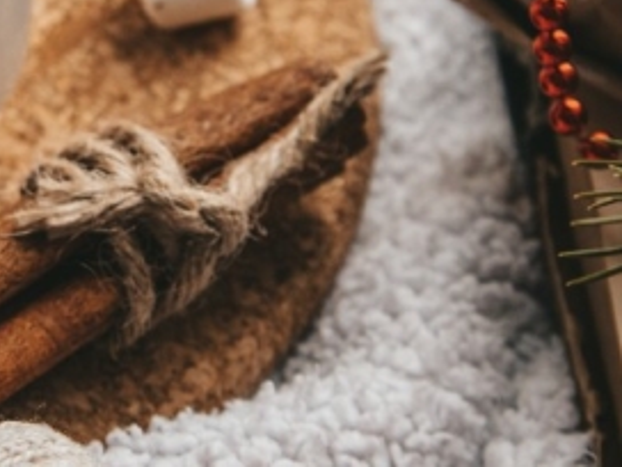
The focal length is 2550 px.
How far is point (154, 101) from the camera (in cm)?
39.4
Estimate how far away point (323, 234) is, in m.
0.378
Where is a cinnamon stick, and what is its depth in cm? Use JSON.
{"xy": [17, 339], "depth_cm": 34.6}
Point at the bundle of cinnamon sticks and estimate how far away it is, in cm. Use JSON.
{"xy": [28, 287], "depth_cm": 35.4}
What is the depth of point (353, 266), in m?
0.379
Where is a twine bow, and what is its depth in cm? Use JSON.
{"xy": [168, 202], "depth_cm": 35.0}
